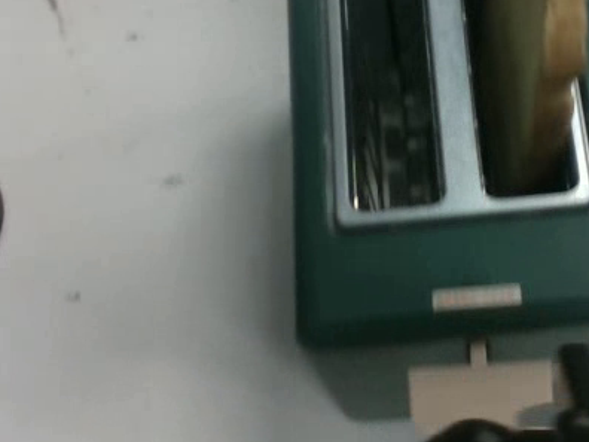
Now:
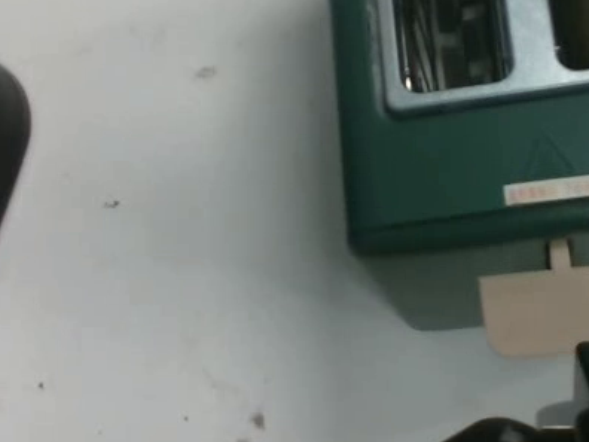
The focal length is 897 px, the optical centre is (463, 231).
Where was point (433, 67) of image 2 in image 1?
[379, 188]
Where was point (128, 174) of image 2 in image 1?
[92, 270]
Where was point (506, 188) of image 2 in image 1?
[434, 293]
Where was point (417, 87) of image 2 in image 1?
[363, 205]
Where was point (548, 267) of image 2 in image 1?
[468, 363]
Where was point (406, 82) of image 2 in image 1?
[354, 202]
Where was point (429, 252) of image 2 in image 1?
[366, 347]
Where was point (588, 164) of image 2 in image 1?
[504, 276]
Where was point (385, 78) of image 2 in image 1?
[336, 196]
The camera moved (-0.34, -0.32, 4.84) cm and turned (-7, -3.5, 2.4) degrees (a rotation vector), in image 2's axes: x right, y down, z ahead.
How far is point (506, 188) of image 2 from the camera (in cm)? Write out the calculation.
Same point in image 1: (434, 293)
Lens distortion: small
Without the rotation = (434, 293) rotated by (7, 3.5, -2.4) degrees = (489, 183)
Parallax in x = 489 - 506 = -17 px
Pixels from centre = 489 - 463 = 26 px
Depth = (focal length · move right - pixels from centre · move ahead) / parallax = (897 · (-0.34) - 26 · 4.84) / (-17) = (-304.98 - 125.84) / (-17) = -430.82 / (-17) = 25.3 cm
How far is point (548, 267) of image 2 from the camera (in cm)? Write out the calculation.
Same point in image 1: (468, 363)
Lens distortion: small
Without the rotation = (468, 363) rotated by (7, 3.5, -2.4) degrees = (526, 251)
Parallax in x = 526 - 548 = -22 px
Pixels from centre = 526 - 463 = 63 px
Depth = (focal length · move right - pixels from centre · move ahead) / parallax = (897 · (-0.34) - 63 · 4.84) / (-22) = (-304.98 - 304.92) / (-22) = -609.9 / (-22) = 27.7 cm
